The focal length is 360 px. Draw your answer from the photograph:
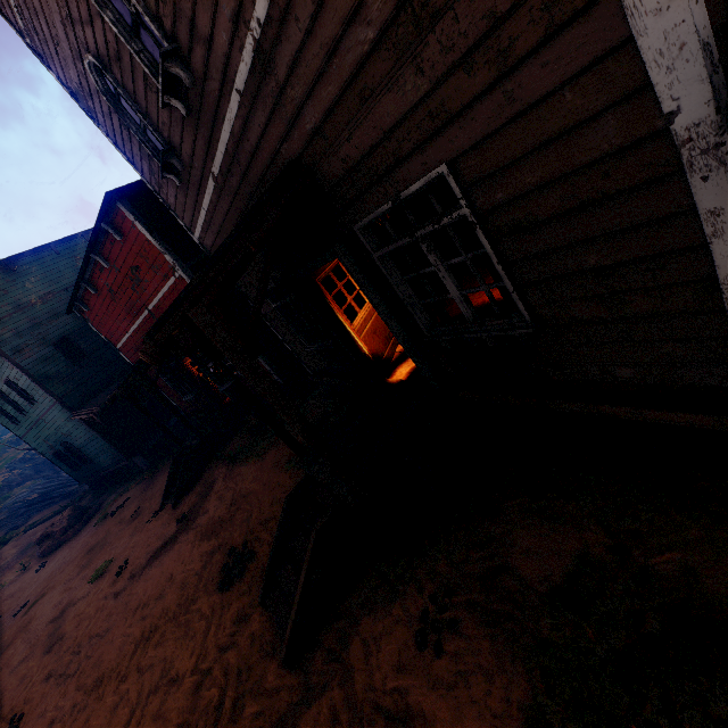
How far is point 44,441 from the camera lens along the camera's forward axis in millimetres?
19984

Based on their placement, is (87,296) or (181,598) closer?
(181,598)

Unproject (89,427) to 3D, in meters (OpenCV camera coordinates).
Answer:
(-12.71, 2.92, 16.84)

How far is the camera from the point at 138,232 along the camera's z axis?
909 cm

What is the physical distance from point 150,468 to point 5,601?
7051 millimetres

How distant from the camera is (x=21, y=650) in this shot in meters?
9.64

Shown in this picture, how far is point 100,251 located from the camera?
10500 mm

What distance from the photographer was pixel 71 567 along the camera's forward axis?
42.3 feet

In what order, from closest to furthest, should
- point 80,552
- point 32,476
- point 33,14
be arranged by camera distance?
point 33,14 < point 80,552 < point 32,476

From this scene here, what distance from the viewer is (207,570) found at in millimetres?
7027

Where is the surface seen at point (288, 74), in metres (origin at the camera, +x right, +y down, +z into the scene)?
(-0.63, -2.39, 3.01)

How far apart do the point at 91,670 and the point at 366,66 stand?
1023 centimetres

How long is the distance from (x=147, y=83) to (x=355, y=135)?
12.0 feet

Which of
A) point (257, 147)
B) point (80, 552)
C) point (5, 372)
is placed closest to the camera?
point (257, 147)

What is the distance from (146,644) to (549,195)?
28.8 feet

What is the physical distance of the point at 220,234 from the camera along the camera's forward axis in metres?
6.74

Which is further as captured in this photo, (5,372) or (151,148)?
(5,372)

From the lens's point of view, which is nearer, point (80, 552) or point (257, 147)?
point (257, 147)

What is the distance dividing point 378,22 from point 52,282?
21727mm

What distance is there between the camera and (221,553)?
714cm

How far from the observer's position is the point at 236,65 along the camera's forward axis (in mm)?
3359

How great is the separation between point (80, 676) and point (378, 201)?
390 inches

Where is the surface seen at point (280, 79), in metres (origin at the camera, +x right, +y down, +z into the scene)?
(-0.71, -2.43, 3.10)
